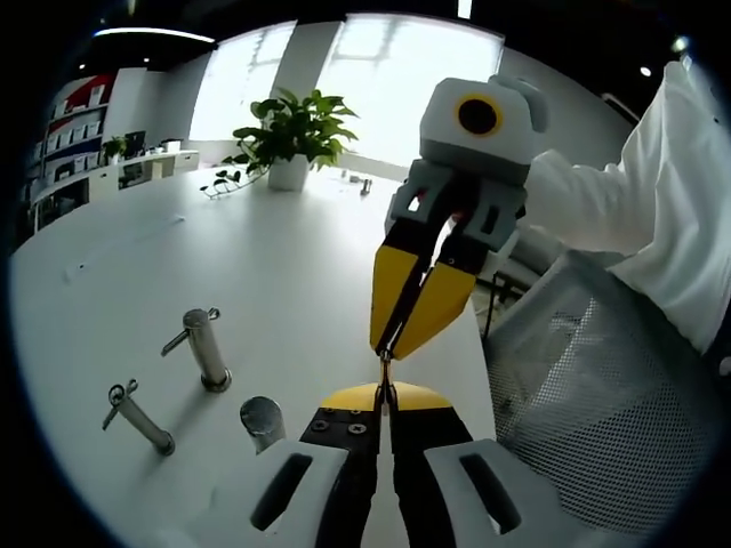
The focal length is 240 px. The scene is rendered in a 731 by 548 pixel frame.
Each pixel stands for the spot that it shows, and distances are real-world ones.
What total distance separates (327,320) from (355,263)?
15.1 cm

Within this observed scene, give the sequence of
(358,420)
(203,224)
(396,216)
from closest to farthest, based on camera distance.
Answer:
(358,420) → (396,216) → (203,224)

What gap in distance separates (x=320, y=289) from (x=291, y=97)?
68.5cm

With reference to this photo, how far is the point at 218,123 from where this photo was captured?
93.04 inches

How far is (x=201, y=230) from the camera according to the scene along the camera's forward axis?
0.345m

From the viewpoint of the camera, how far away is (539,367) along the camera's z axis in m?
0.203

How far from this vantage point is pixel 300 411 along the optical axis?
0.493ft

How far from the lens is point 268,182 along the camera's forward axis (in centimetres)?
69.8

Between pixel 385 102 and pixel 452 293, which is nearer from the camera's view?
pixel 452 293

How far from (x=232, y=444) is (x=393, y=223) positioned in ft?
0.588

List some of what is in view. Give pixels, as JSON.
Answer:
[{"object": "thin cotter pin", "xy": [385, 375]}, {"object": "mesh chair", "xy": [595, 378]}]

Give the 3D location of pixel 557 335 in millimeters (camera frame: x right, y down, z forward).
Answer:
(190, 61, 203)

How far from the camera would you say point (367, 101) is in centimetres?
196.7

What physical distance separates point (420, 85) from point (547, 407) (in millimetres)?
2611

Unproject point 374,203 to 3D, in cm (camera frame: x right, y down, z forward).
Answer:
(-2.4, -26.4, 82.7)

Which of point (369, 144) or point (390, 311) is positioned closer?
point (390, 311)

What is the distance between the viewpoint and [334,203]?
2.273ft

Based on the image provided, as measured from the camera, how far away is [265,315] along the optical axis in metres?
0.226
